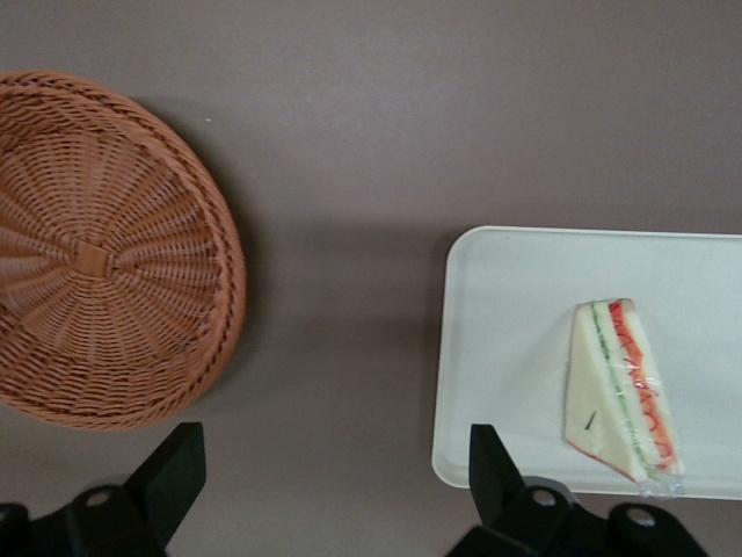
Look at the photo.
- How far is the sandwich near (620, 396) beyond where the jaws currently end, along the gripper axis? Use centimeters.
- The axial distance from the jaws to the sandwich near (620, 396) is 18.5 cm.
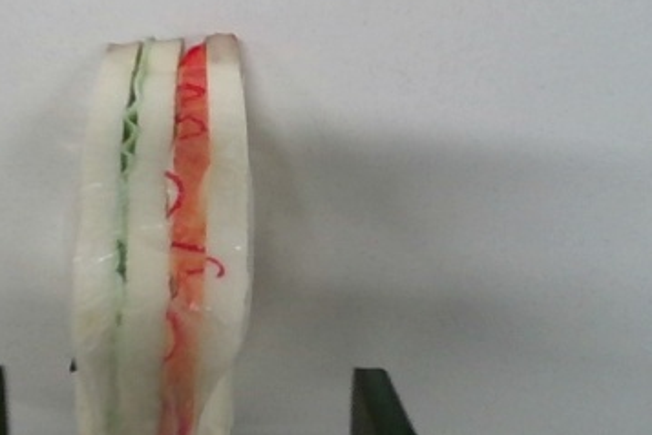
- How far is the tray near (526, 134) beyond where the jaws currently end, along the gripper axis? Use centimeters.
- The axial distance from the jaws to the tray near (526, 134) is 10.4 cm.
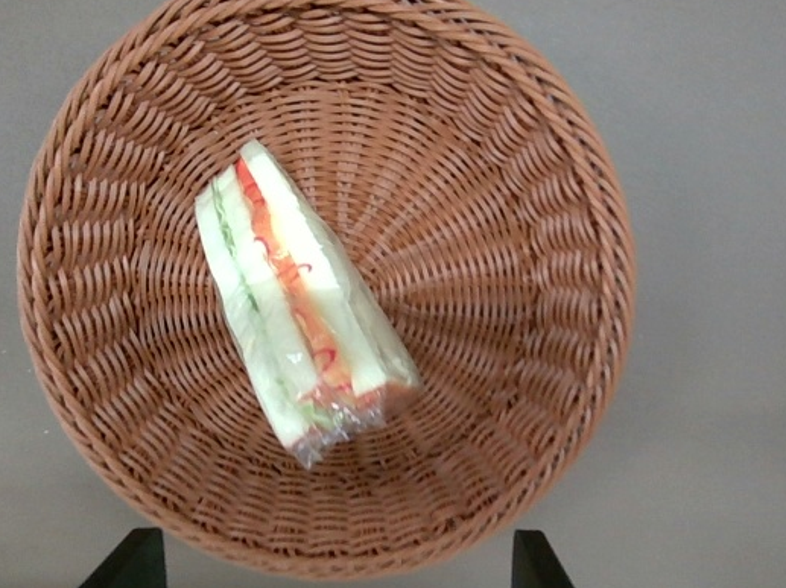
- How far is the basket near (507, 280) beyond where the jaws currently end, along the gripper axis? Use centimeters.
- The axial distance from the jaws to the basket near (507, 280) is 16.5 cm.
